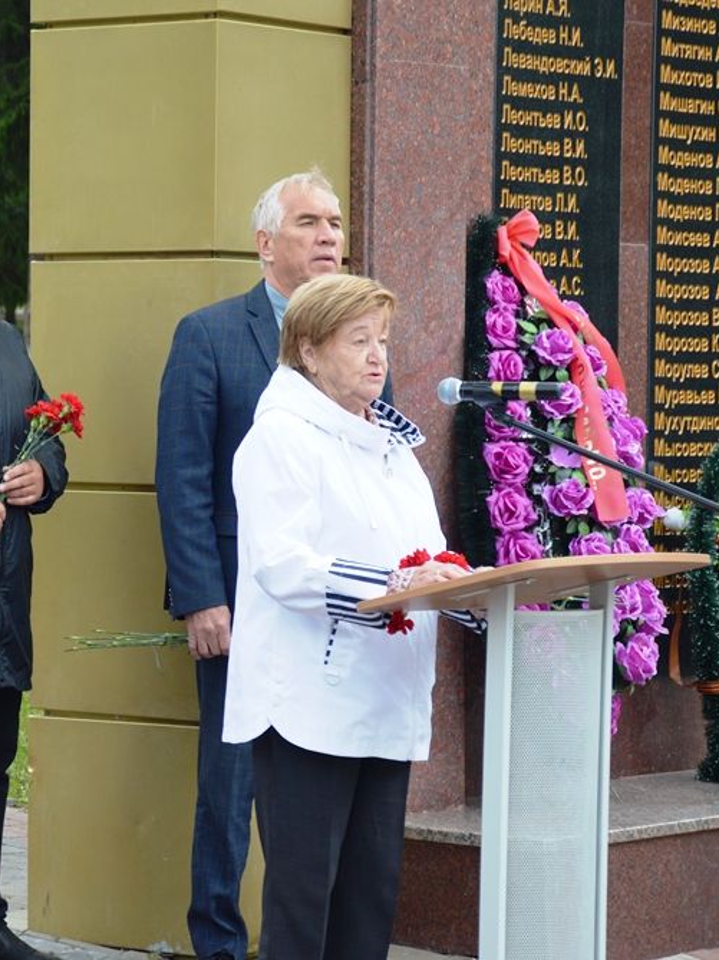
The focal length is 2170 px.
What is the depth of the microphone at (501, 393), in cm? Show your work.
Edges: (436, 391), (566, 391)
Actual span parallel to the image plane ≈ 27.9 cm
Span in the image = 566 - 436 = 130 px
Depth = focal length * actual span / span in the image = 2170 * 27.9 / 130 = 465.7 cm
